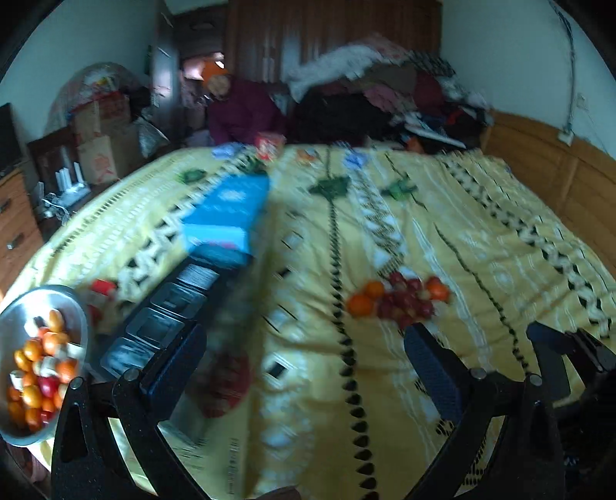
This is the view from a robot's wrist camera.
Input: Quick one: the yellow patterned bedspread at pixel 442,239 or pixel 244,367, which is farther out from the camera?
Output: the yellow patterned bedspread at pixel 442,239
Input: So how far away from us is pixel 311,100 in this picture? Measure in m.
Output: 1.291 meters
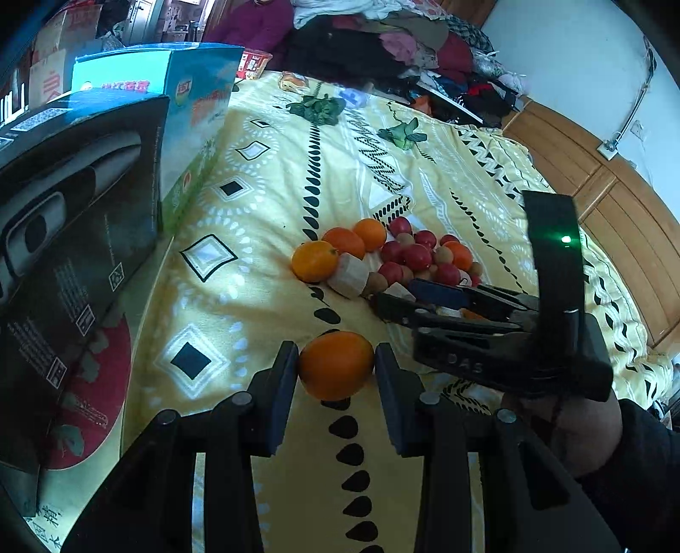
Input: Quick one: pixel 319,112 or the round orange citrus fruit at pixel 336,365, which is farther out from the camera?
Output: pixel 319,112
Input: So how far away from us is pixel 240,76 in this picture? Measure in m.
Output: 0.604 meters
